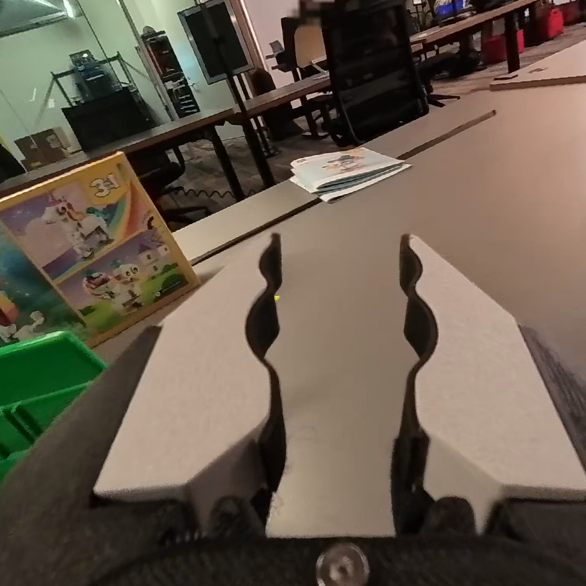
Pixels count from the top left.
Checking: how far is the spot at (553, 208) from my camera right now? Use centimetres.
32.7 centimeters
How far away from the viewer does the spot at (330, 499) sit? Use centimetres.
19.3 centimeters
how far is it the spot at (439, 243) to the spot at (553, 208)
Use centimetres.
9.8 centimeters
how far apart the spot at (330, 499) and the spot at (153, 419)
Use centimetres.
14.2 centimeters
Q: distance between the spot at (26, 400) and the spot at (255, 285)? Use centimetres.
15.2 centimeters
Depth estimate for the spot at (153, 419), please. Use centimetres.
7.7 centimeters
